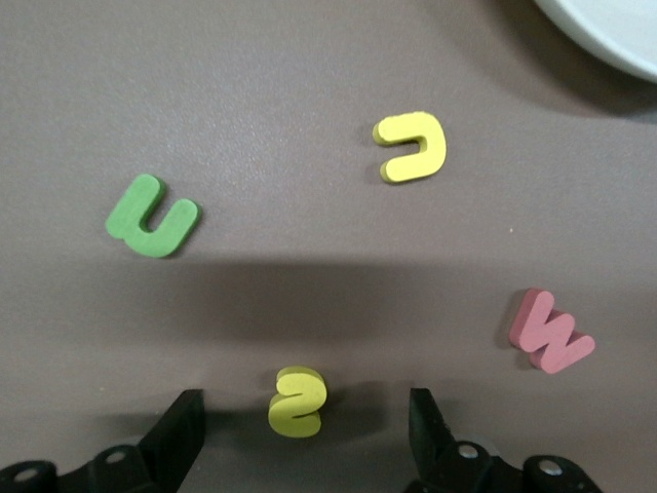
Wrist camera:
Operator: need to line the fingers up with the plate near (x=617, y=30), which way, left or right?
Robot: right
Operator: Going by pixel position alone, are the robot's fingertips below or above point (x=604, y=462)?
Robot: above
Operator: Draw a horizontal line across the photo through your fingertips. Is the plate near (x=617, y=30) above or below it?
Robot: above
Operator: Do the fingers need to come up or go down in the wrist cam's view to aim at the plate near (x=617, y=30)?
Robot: up
